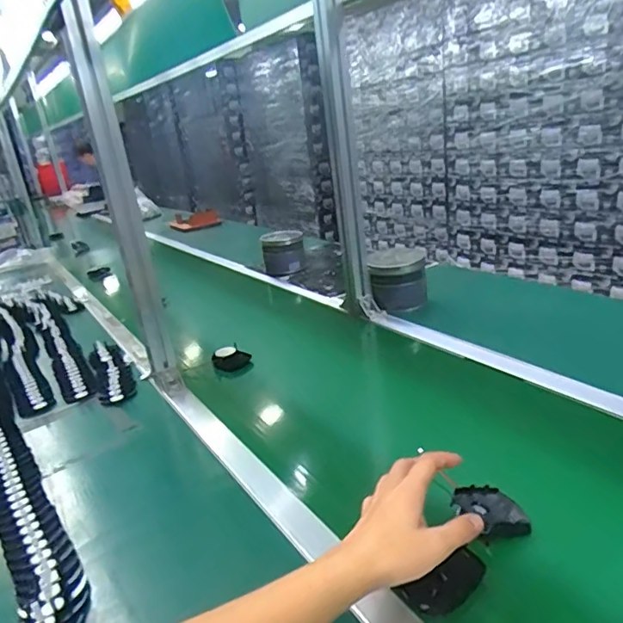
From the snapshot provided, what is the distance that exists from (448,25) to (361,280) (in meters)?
1.94

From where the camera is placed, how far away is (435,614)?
0.47m

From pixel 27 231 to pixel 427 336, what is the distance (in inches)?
74.18

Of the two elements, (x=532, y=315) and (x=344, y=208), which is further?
(x=532, y=315)

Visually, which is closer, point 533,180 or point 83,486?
point 83,486

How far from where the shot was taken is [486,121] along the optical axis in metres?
2.43

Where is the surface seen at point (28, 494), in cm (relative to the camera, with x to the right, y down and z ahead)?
(-38.3, 24.7, 70.6)

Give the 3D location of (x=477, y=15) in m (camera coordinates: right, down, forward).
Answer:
(0.737, -1.316, 2.322)

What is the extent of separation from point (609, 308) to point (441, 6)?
1763mm

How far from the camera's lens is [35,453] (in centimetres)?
78.6

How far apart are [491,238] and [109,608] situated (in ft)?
8.33

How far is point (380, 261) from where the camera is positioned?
114.0 centimetres

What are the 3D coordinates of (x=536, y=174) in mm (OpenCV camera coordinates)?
(1016, -620, 2355)

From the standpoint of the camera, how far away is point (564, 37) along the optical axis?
2.02 meters

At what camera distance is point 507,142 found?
242.8cm

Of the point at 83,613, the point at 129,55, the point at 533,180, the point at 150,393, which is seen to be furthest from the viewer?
the point at 533,180

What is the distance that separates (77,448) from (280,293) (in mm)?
869

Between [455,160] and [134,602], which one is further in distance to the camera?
[455,160]

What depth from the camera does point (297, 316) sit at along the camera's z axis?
1625mm

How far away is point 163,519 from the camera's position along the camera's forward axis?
0.64m

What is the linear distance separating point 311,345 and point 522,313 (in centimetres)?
64.8

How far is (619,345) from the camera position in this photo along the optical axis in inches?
55.92

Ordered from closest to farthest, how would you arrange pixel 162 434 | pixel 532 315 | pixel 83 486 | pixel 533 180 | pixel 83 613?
pixel 83 613 → pixel 83 486 → pixel 162 434 → pixel 532 315 → pixel 533 180
